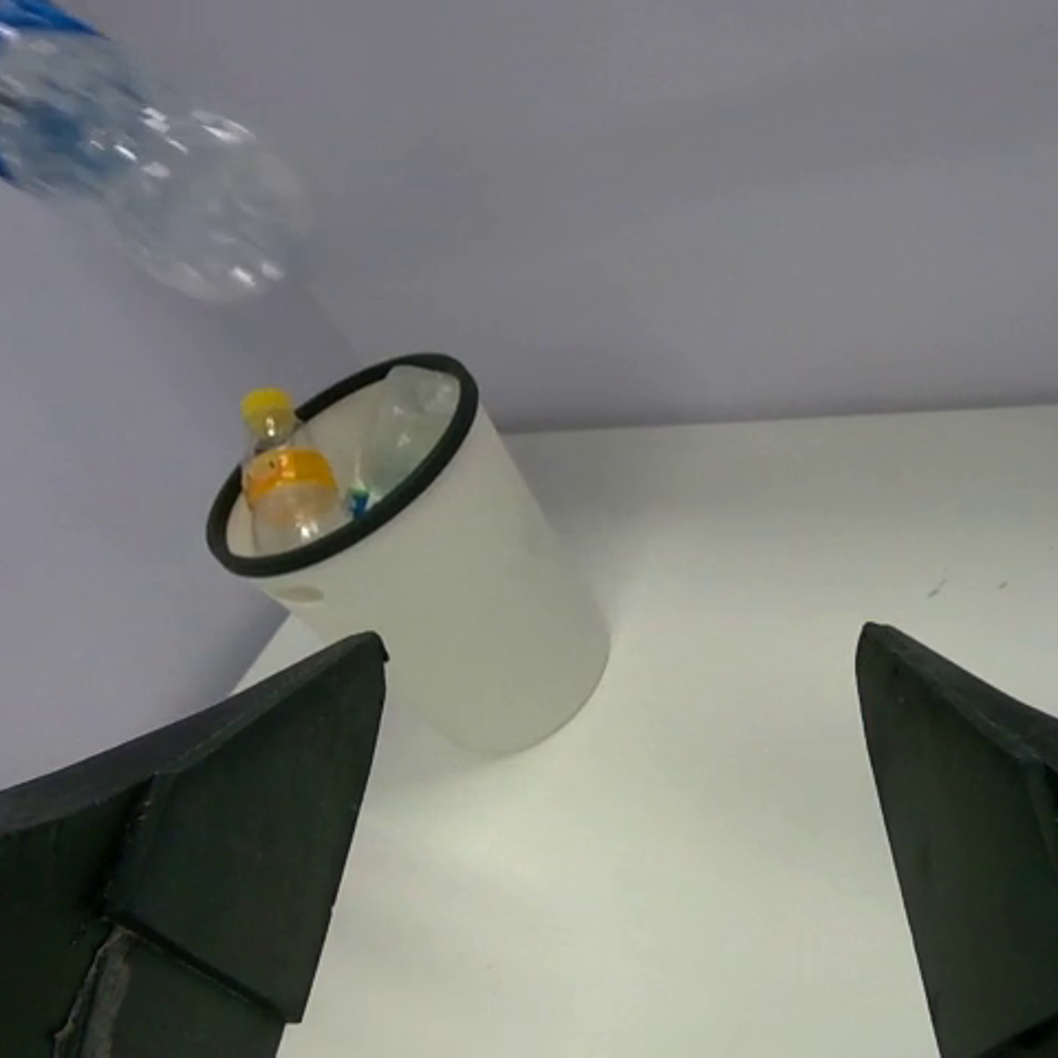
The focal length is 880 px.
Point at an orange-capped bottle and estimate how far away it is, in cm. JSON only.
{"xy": [276, 477], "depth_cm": 54.8}
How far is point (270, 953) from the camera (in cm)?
10.5
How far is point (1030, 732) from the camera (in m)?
0.095
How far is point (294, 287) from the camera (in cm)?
91.9
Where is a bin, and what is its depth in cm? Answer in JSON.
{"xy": [492, 620], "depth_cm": 56.6}
